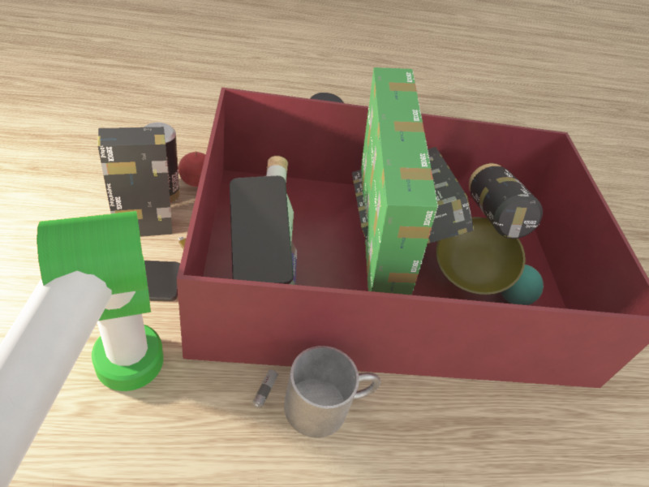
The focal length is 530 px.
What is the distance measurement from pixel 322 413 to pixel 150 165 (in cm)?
41.1

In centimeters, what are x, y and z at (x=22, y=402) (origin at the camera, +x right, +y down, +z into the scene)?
(-19.7, 10.3, 34.3)

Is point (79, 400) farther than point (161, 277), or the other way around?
point (161, 277)

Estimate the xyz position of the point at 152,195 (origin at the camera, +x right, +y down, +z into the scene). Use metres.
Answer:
(-0.254, -0.071, 0.777)

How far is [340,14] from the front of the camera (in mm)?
1516

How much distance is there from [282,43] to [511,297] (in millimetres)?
885

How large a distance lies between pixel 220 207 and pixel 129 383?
353mm

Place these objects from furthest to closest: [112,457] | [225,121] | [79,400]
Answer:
[225,121], [79,400], [112,457]

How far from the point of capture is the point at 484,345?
0.684 meters

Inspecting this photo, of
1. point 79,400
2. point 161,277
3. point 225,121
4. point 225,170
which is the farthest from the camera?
point 225,170

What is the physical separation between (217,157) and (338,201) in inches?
9.49

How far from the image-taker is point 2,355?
0.353 m

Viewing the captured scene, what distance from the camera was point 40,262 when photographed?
37.3 centimetres

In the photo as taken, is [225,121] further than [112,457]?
Yes

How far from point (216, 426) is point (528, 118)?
3.396 ft

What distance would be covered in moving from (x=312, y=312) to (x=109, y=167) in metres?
0.350

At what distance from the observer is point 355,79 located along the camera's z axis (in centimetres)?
127.4

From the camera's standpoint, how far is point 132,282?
40.1cm

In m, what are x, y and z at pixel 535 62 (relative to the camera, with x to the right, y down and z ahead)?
(0.599, -0.516, 1.499)

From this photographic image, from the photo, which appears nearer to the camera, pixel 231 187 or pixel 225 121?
pixel 231 187

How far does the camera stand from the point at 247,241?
68.2 centimetres

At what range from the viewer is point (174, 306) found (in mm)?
755

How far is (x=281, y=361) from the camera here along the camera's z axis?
2.324 feet
